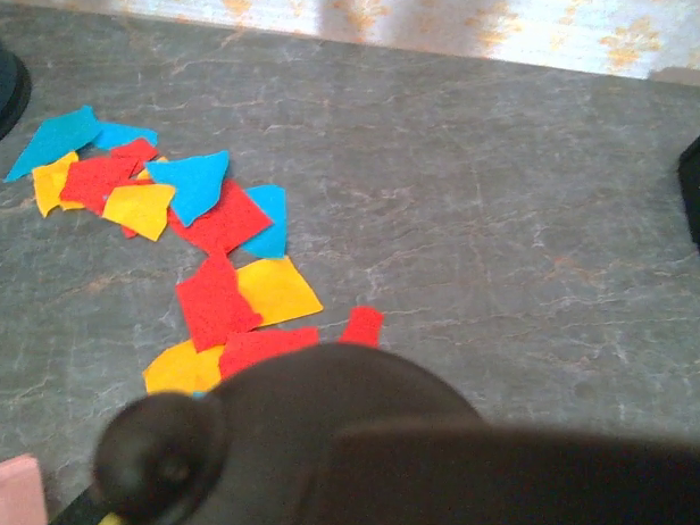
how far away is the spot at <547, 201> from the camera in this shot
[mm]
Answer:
388
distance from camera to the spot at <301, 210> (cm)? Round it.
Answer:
38
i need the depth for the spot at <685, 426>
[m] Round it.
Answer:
0.29
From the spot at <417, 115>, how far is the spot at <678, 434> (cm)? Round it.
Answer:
34
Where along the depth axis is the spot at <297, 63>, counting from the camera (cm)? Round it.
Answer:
48
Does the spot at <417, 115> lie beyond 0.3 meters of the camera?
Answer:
Yes
